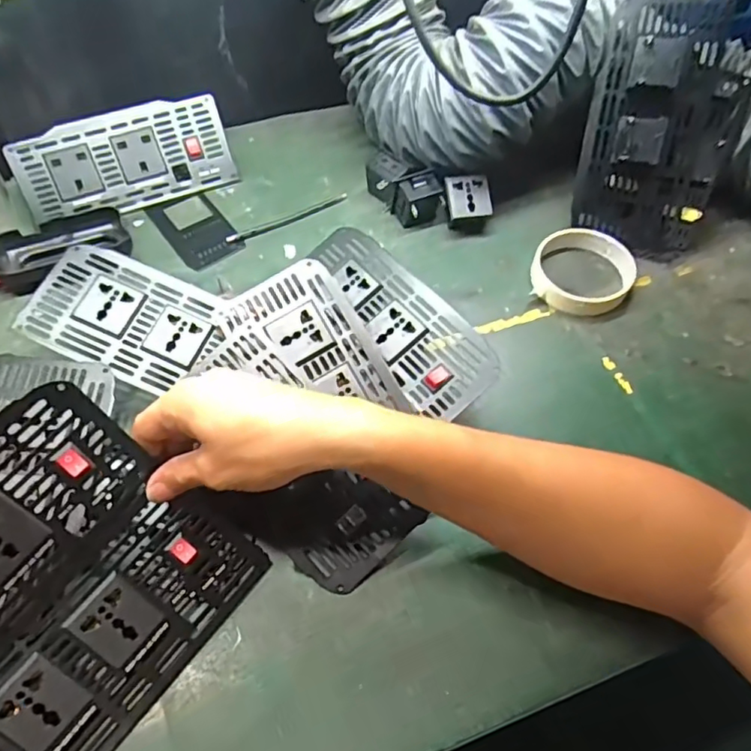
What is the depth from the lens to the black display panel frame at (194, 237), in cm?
54.5
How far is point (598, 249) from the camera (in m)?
0.494
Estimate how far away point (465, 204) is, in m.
0.522
